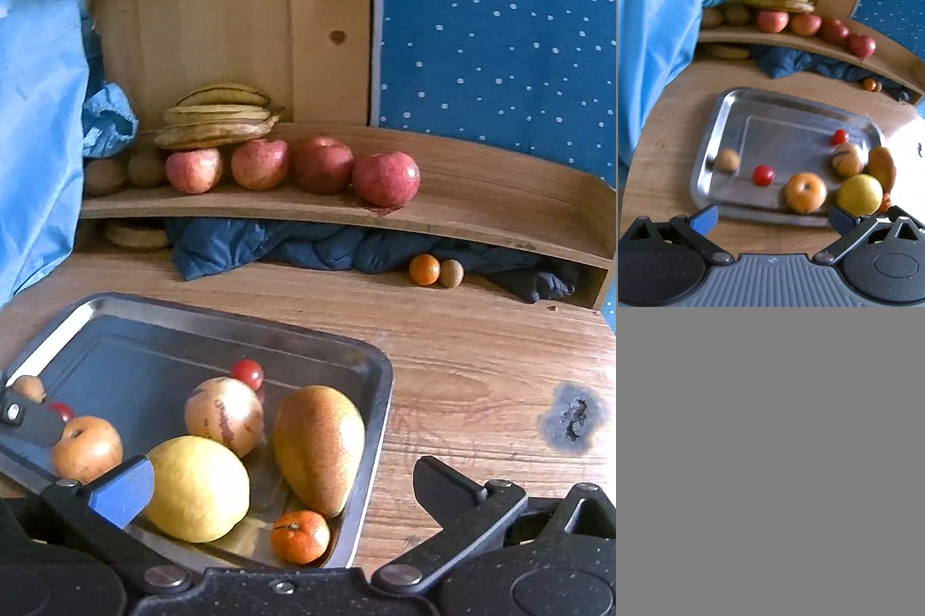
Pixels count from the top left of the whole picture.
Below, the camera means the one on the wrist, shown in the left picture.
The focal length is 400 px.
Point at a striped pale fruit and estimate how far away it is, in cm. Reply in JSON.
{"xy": [225, 415], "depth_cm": 23.6}
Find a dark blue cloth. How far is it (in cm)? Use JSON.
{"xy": [279, 245], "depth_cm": 42.7}
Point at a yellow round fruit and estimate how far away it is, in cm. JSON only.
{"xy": [198, 487], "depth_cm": 18.7}
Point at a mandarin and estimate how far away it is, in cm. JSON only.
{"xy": [299, 536], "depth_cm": 19.2}
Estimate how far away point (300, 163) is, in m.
0.399
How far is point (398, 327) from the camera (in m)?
0.353
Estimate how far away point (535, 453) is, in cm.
24.6
